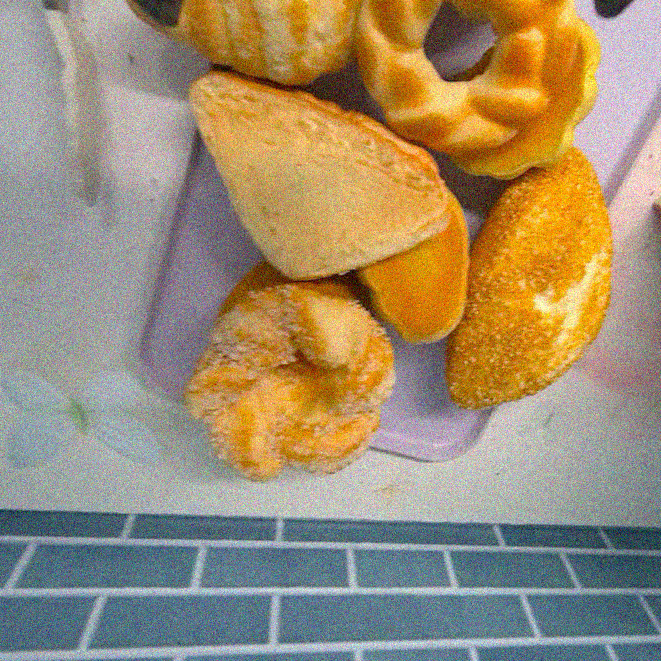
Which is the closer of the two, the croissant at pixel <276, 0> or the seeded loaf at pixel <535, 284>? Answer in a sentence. Between the seeded loaf at pixel <535, 284> and the croissant at pixel <276, 0>, the nearer to the camera turns out to be the croissant.
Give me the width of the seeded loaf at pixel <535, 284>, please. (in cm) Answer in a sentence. The seeded loaf at pixel <535, 284> has a width of 9.1 cm.
